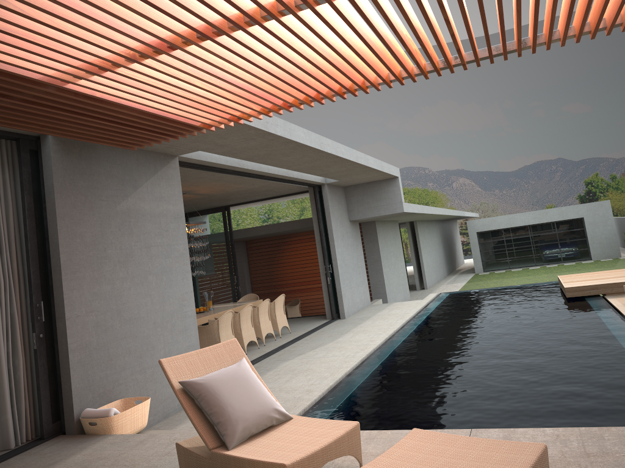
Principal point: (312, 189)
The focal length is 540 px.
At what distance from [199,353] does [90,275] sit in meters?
2.30

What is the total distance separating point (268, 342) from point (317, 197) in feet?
12.4

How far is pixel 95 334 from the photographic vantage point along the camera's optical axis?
5569 millimetres

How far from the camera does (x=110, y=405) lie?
18.3 feet

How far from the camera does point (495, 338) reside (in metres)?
8.25

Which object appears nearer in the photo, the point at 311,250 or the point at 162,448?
the point at 162,448

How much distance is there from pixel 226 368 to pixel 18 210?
3057 mm

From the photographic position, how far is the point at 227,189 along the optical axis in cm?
1165

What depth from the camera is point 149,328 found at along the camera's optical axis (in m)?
6.35

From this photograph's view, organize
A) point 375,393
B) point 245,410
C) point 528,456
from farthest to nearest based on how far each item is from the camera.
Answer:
1. point 375,393
2. point 245,410
3. point 528,456

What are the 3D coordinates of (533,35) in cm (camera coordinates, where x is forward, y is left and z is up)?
(405, -166, 116)

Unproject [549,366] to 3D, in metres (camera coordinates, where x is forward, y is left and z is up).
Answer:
(6.29, -2.76, -2.08)

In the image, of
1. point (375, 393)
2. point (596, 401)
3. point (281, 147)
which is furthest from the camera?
point (281, 147)

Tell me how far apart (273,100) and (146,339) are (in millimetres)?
3301

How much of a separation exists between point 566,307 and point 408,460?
334 inches

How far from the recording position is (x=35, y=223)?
17.6 feet

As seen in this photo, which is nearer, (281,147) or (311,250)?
(281,147)

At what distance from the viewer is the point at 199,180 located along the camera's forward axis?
995cm

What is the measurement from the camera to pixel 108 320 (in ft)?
18.9

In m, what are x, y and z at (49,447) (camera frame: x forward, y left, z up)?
(4.85, 2.36, -2.33)

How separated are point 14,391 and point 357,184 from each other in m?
10.3

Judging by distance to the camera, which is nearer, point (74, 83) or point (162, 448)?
point (74, 83)

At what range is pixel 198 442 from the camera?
11.7 feet
